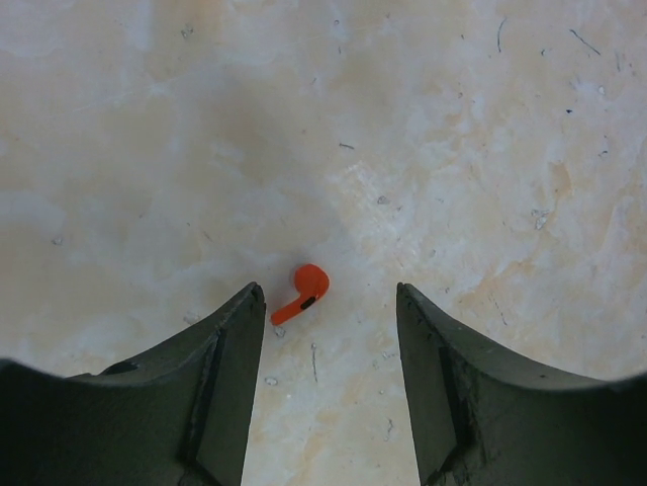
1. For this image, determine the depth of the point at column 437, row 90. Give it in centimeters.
Looks like 20cm.
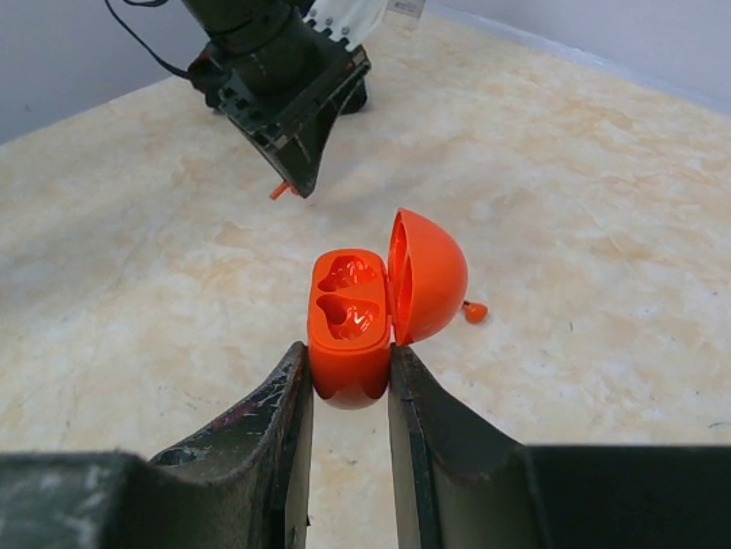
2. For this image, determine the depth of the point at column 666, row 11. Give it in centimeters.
Looks like 54cm.
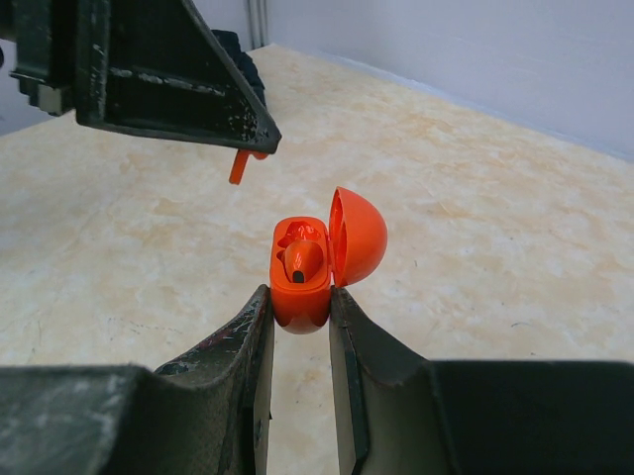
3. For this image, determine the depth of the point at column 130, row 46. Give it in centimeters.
Looks like 15cm.
